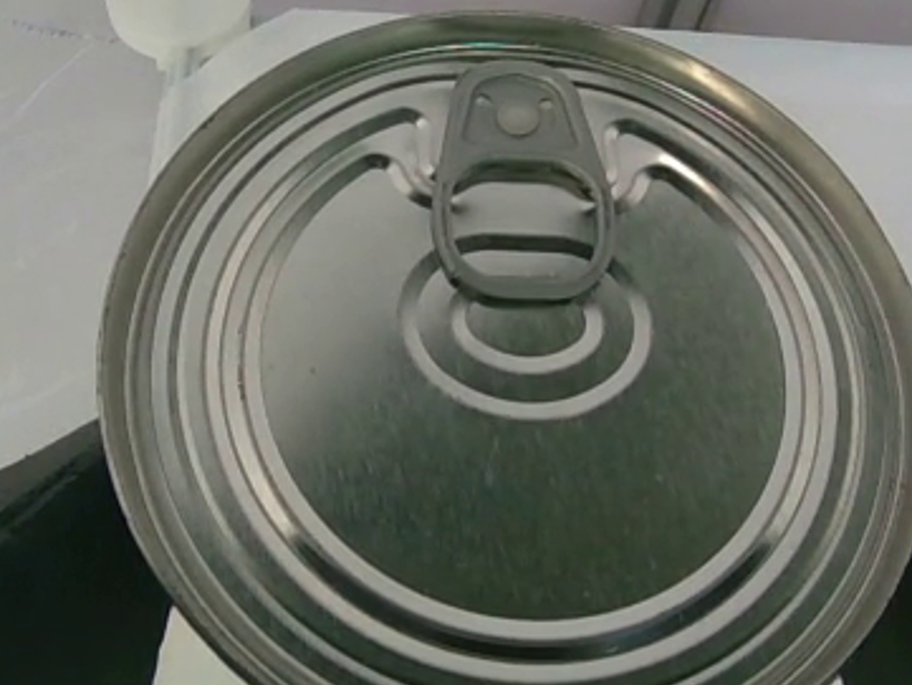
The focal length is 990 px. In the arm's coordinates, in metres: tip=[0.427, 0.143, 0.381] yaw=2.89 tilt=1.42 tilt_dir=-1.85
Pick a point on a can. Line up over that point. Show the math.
Can: pixel (519, 395)
Going straight down, the gripper lands at: (493, 407)
Offset right in the picture ≈ -0.003 m
Offset up in the picture ≈ -0.019 m
Picture right, in the arm's axes = (cos(yaw), sin(yaw)) = (cos(2.89), sin(2.89)) = (-0.969, 0.249)
Picture up, in the arm's axes = (-sin(yaw), cos(yaw)) = (-0.249, -0.969)
Move = offset right × picture right + offset up × picture up = -0.003 × (-0.969, 0.249) + (-0.019) × (-0.249, -0.969) = (0.008, 0.018) m
New position = tip + move = (0.427, 0.143) + (0.008, 0.018) = (0.435, 0.161) m
Length of the move = √(0.008² + 0.018²) = 0.01970 m
Lined up already (within 0.02 m)? 0.01970 < 0.02, so yes
